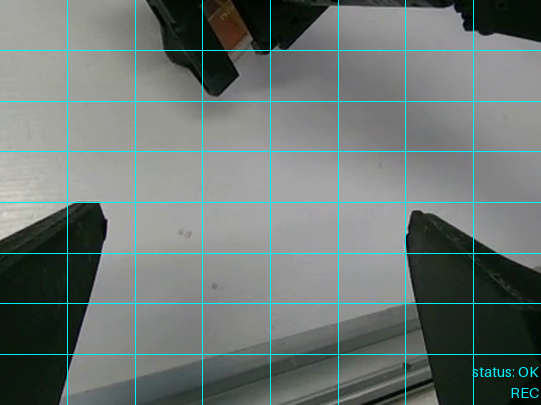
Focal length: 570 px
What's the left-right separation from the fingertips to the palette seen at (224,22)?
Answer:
It's 0.9 in to the left.
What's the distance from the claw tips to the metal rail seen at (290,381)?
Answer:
11.0 in from the fingertips.
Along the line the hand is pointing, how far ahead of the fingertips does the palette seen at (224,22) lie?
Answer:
Estimated 6.8 in.
